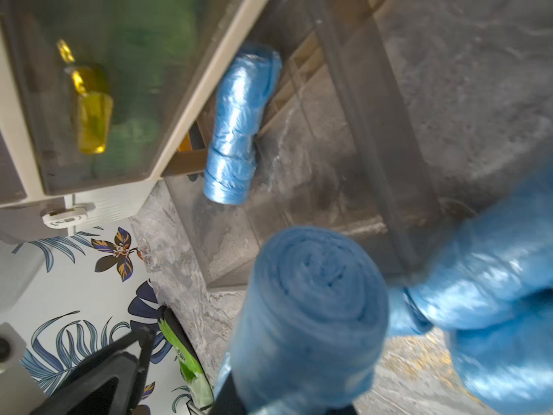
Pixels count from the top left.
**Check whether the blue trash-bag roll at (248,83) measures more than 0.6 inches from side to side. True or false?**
True

